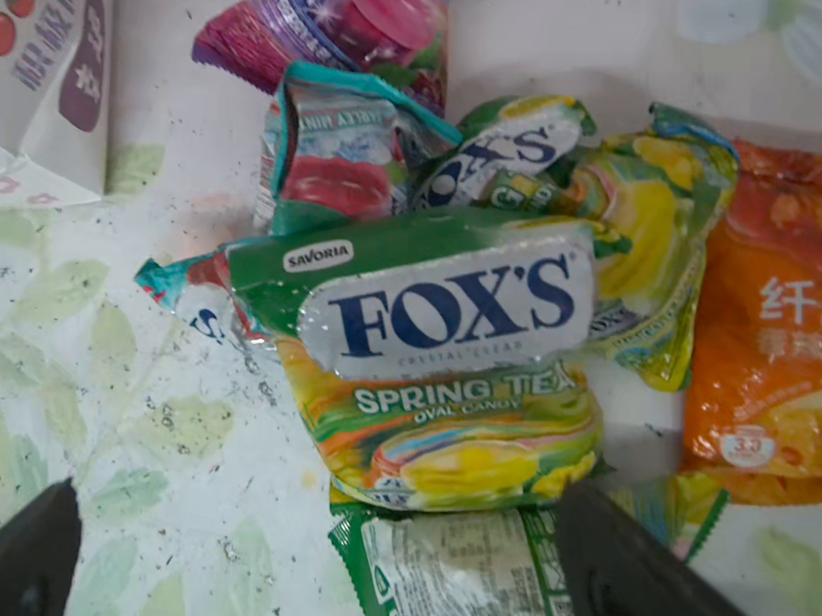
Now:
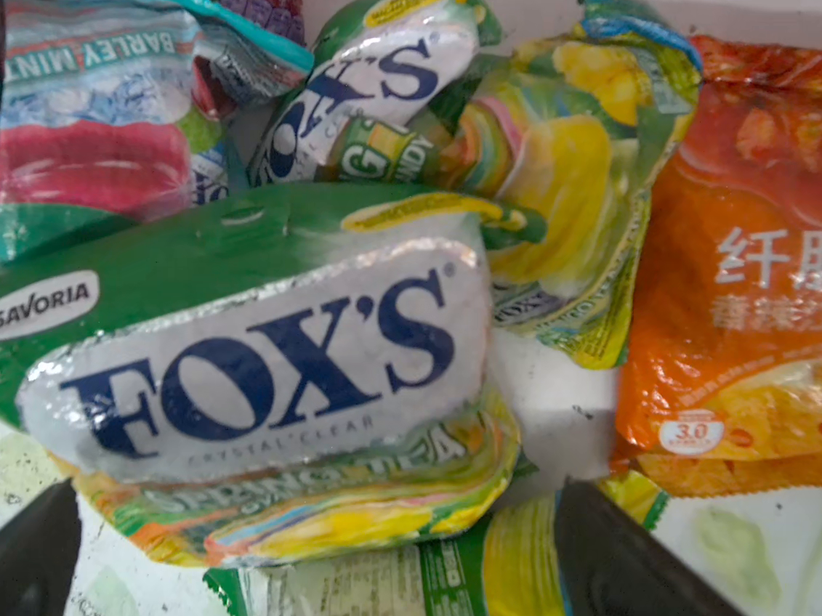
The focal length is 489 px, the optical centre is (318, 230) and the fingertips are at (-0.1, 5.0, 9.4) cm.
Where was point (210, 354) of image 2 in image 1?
[422, 292]
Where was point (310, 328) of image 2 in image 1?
[485, 282]
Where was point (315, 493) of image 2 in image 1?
[465, 414]
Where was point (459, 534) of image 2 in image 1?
[551, 503]
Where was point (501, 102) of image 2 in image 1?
[598, 168]
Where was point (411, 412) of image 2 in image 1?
[545, 342]
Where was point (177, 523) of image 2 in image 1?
[362, 431]
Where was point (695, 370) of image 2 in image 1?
[747, 390]
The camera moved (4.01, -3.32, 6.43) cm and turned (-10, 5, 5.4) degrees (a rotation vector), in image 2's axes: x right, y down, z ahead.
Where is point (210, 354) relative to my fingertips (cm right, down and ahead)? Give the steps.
Same point in image 1: (422, 292)
Lens distortion: small
Corrected for the turn = (422, 292) rotated by (10, -5, -5.4) degrees = (379, 198)
Shift in x = 379 − 210 = 169 px
Pixels from centre = 379 − 318 = 61 px
Depth = (focal length × move right − pixels from centre × move ahead) / shift = (489 × 4.01 − 61 × 6.43) / 169 = (1960.89 − 392.23) / 169 = 1568.66 / 169 = 9.3 cm
Right of the camera ≈ -2.0 cm
Down from the camera ≈ 2.2 cm
Offset = (right, down, depth) − fingertips = (-2.0, 2.2, 9.3) − (-0.1, 5.0, 9.4) = (-1.9, -2.8, -0.1) cm
Would closing now pinch that exact spot? no
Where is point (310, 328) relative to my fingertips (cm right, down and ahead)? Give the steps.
Same point in image 1: (485, 282)
Lens distortion: small
Corrected for the turn = (485, 282) rotated by (10, -5, -5.4) degrees = (439, 183)
Shift in y = 183 − 328 = -145 px
Pixels from centre = 183 − 230 = -47 px
Depth = (focal length × move down − pixels from centre × move ahead) / shift = (489 × (-3.32) − (-47) × 6.43) / (-145) = (-1623.48 − (-302.21)) / (-145) = -1321.27 / (-145) = 9.1 cm
Right of the camera = (x − centre x) × depth / focal length = (310 − 318) × 9.1 / 489 = -0.1 cm
Down from the camera = (y − centre y) × depth / focal length = (328 − 230) × 9.1 / 489 = 1.8 cm
Offset = (right, down, depth) − fingertips = (-0.1, 1.8, 9.1) − (-0.1, 5.0, 9.4) = (0.0, -3.2, -0.3) cm
Would closing now pinch that exact spot? no
